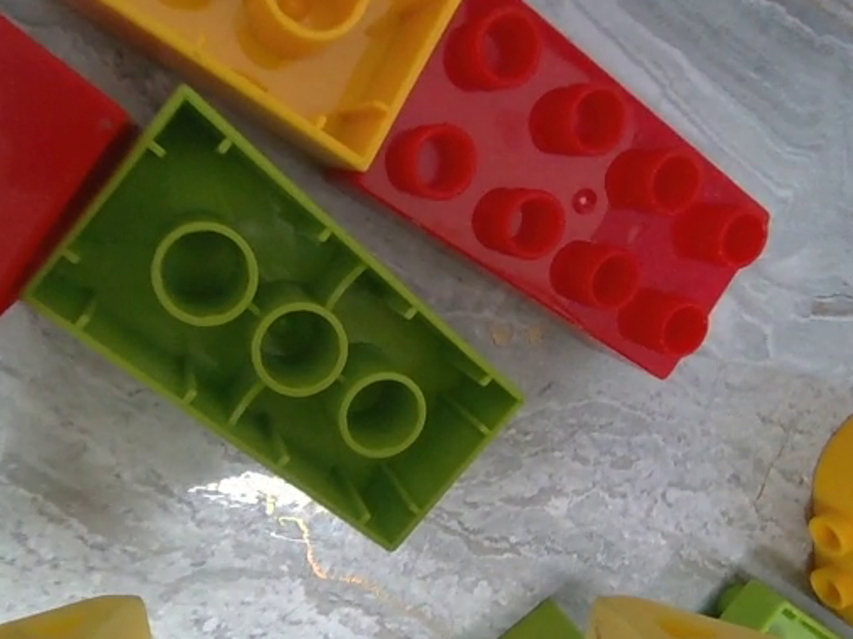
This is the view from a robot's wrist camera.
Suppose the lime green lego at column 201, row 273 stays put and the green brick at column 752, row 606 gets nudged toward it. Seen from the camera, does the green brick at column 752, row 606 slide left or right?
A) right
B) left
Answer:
B
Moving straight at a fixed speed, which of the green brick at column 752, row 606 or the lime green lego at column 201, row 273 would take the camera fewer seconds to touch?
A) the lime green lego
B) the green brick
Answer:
A
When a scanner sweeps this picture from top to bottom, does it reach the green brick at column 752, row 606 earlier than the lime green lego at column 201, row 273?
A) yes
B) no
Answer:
B
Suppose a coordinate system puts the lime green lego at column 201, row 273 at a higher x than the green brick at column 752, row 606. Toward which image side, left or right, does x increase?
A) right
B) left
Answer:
B
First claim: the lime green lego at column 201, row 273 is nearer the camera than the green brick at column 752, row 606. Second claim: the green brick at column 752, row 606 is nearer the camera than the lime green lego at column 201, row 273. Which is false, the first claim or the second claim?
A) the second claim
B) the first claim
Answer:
A
